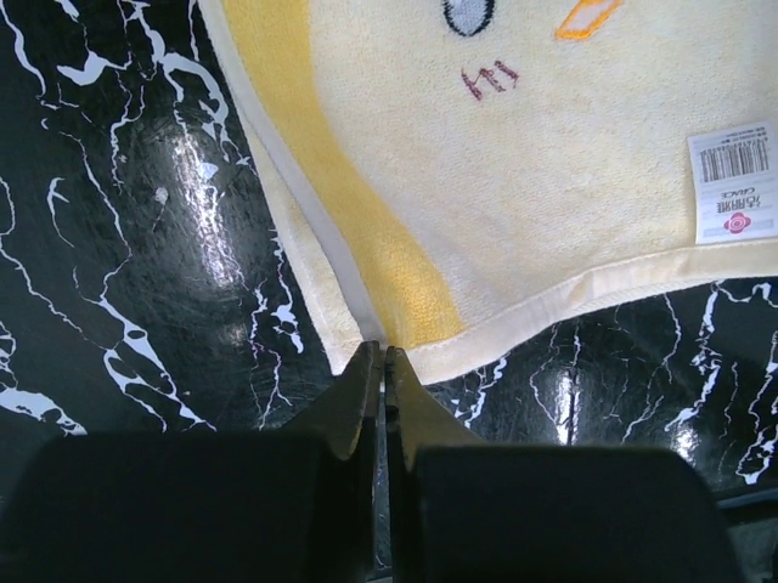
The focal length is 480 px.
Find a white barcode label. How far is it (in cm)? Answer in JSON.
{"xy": [733, 160], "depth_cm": 19.9}
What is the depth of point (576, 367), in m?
0.257
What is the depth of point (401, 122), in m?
0.179
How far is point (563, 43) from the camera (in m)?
0.176
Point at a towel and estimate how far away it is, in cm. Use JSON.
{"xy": [490, 170], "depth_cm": 19.2}
